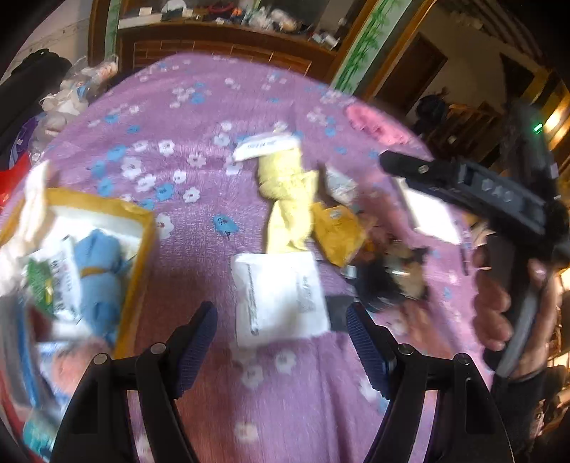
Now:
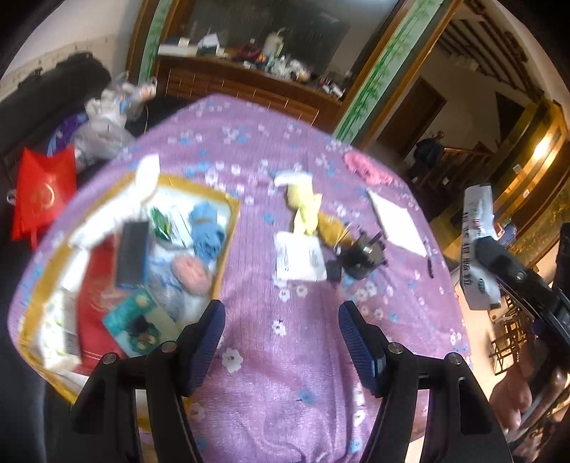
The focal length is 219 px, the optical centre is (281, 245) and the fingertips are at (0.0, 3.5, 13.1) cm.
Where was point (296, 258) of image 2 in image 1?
[273, 301]
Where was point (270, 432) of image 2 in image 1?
out of view
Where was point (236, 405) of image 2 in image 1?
out of view
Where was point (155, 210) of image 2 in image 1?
[32, 265]
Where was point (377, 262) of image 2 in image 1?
[414, 294]
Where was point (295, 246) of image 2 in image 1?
[271, 278]
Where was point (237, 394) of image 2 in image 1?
out of view
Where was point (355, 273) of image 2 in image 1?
[377, 306]
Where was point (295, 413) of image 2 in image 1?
out of view
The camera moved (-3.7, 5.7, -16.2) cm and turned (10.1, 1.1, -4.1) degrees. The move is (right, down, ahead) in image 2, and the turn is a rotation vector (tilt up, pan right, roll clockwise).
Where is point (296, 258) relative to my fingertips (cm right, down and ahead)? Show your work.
Same point in image 1: (273, 301)
Lens distortion: small
With the camera's turn undone = (273, 301) rotated by (-10.1, -1.1, 4.1) degrees = (262, 344)
Parallax in y = 344 - 258 = 86 px
Pixels from centre = 344 - 245 = 99 px
Depth = (focal length × move down - pixels from centre × move ahead) / parallax = (219 × 5.7 - 99 × (-16.2)) / 86 = (1248.3 - (-1603.8)) / 86 = 2852.1 / 86 = 33.2 cm
Right of the camera = (x - centre x) × depth / focal length = (296 - 281) × 33.2 / 219 = 2.3 cm
Down from the camera = (y - centre y) × depth / focal length = (258 - 245) × 33.2 / 219 = 2.0 cm
Offset = (right, down, depth) - fingertips = (2.3, 2.0, 33.2) - (0.0, 3.5, 13.1) = (2.3, -1.5, 20.1) cm
Would the fingertips close on that exact spot? no
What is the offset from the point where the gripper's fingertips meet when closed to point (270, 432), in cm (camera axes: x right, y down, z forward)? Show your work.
Same point in image 1: out of view, so can't triangulate
Estimated depth ≈ 16.5 cm
Right of the camera ≈ -1.1 cm
Down from the camera ≈ 19.3 cm
Offset = (right, down, depth) - fingertips = (-1.1, 19.3, 16.5) - (0.0, 3.5, 13.1) = (-1.1, 15.8, 3.4) cm
Would the fingertips close on that exact spot? no
